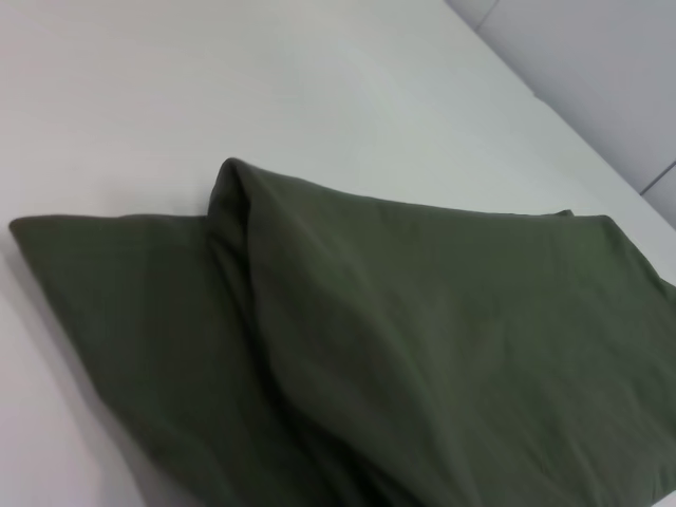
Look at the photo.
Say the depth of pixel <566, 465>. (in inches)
Maybe 13.0 inches.
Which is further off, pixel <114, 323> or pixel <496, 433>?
Looks like pixel <496, 433>.
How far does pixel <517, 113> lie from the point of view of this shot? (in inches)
Somewhere near 33.5 inches.
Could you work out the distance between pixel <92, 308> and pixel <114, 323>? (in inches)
roughly 0.4 inches
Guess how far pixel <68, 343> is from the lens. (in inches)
Pixel <68, 343> sits about 9.0 inches away.
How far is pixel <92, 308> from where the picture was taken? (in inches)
The camera is 9.3 inches from pixel <92, 308>.
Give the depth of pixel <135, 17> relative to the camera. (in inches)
It's roughly 16.9 inches from the lens.
